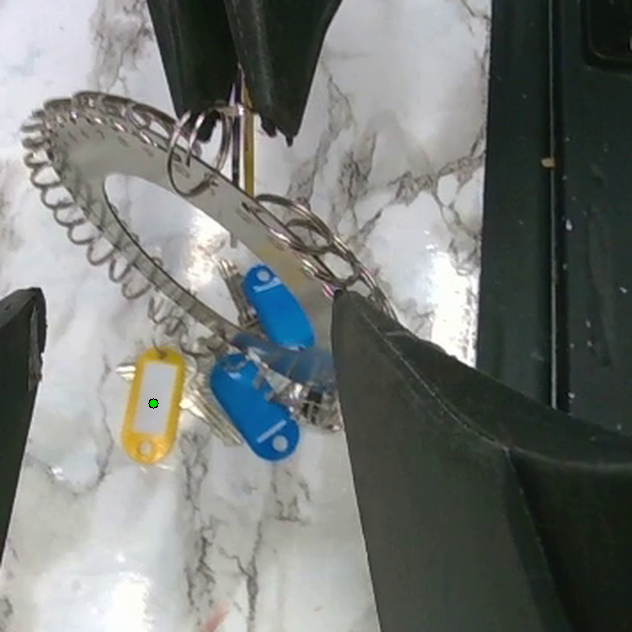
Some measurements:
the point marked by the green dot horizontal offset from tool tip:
Left by 2.0 centimeters.
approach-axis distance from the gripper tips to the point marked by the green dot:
4.9 centimeters.
